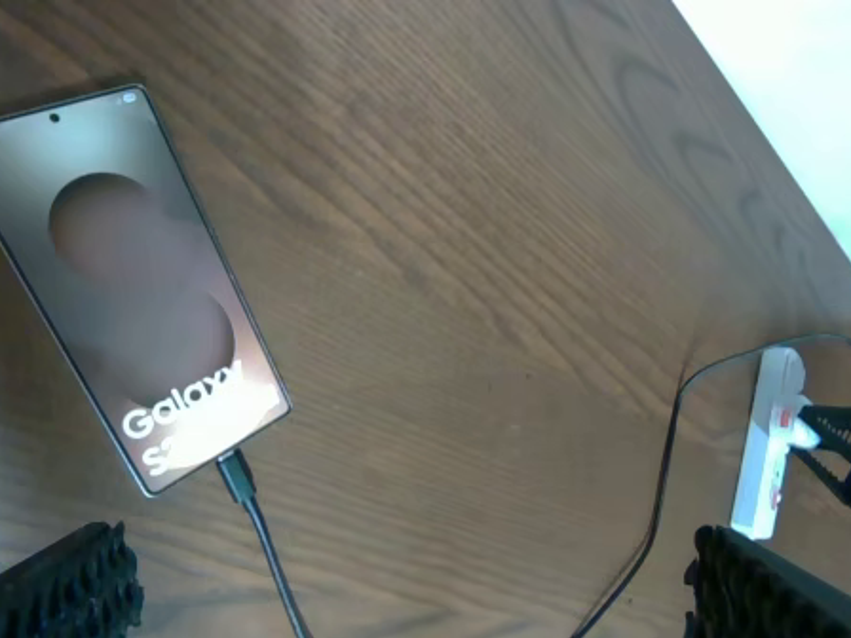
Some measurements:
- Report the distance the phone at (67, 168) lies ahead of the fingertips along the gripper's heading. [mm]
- Close to 175 mm.
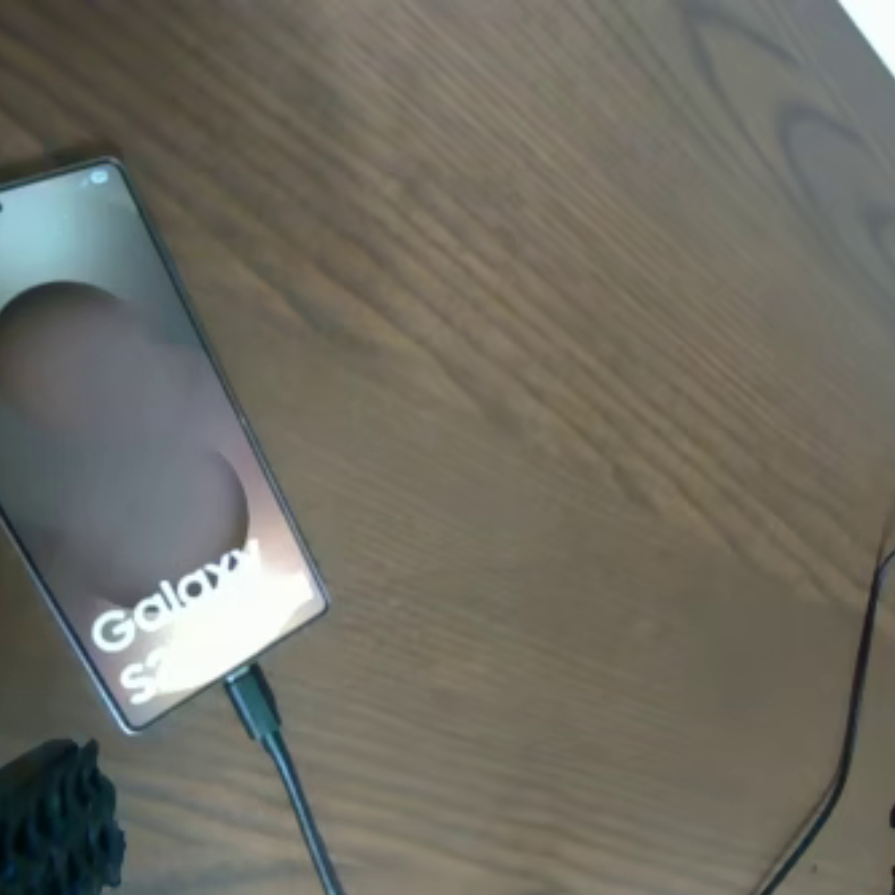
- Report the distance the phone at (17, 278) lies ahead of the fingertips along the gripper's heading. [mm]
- Close to 175 mm.
